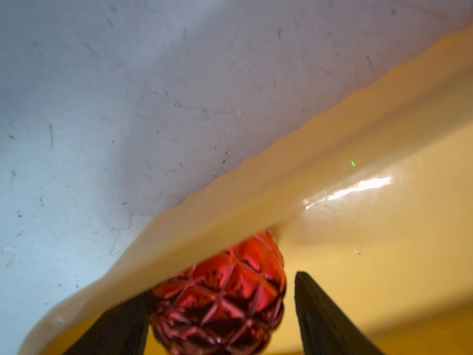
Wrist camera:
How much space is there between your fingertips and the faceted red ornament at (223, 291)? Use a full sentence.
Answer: The Euclidean distance from the gripper fingertips to the faceted red ornament at (223, 291) is 2.2 cm.
